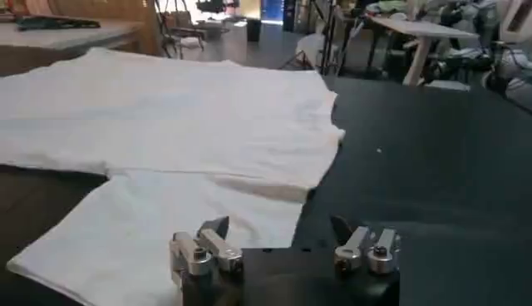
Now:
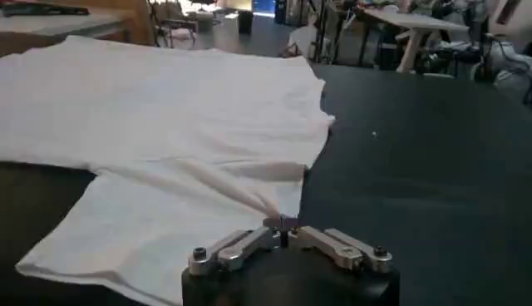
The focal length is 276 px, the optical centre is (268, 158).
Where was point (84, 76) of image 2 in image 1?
[93, 89]
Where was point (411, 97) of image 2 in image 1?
[419, 109]
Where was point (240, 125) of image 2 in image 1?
[245, 141]
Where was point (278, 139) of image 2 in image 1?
[283, 155]
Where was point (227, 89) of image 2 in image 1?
[233, 102]
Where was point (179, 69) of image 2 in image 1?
[187, 82]
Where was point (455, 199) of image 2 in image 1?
[466, 220]
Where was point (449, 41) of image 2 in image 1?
[458, 48]
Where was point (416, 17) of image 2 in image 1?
[424, 25]
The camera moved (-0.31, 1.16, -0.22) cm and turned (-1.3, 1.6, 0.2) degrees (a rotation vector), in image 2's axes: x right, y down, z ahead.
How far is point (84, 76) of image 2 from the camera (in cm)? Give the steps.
Same point in image 1: (93, 89)
Lens distortion: small
With the camera's turn undone = (93, 89) rotated by (1.3, -1.6, -0.2) degrees = (81, 82)
Parallax in y = 82 − 76 = 6 px, too small to triangulate
Estimated depth ≈ 44.6 cm
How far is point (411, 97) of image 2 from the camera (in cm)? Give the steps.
Same point in image 1: (419, 109)
Lens distortion: small
With the camera's turn undone = (419, 109) rotated by (1.3, -1.6, -0.2) degrees = (410, 103)
Parallax in y = 103 − 97 = 6 px, too small to triangulate
Estimated depth ≈ 49.7 cm
